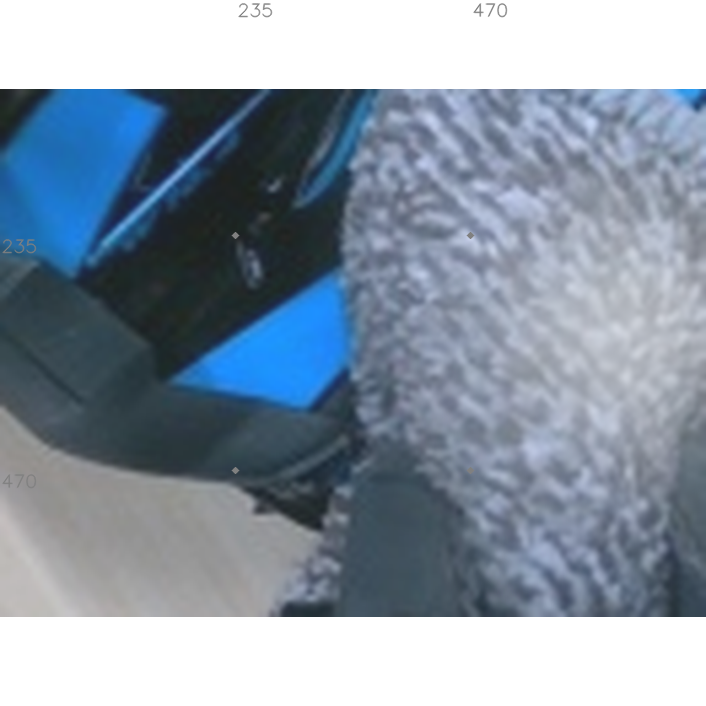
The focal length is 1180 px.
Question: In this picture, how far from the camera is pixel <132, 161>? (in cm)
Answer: 13.2 cm

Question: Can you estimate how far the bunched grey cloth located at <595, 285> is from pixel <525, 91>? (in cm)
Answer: 1.6 cm

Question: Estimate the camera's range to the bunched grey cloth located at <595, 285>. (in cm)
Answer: 8.6 cm

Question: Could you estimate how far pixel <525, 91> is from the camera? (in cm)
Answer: 8.9 cm

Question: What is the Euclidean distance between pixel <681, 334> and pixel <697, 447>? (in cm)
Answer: 1.2 cm

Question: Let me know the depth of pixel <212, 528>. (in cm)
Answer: 14.1 cm

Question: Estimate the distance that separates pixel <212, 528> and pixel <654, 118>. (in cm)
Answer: 7.6 cm

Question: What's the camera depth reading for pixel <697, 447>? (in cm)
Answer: 9.5 cm

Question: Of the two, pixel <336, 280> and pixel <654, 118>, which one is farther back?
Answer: Pixel <336, 280>

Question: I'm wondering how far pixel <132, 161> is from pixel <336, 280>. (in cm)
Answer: 2.7 cm

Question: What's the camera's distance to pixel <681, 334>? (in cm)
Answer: 8.8 cm

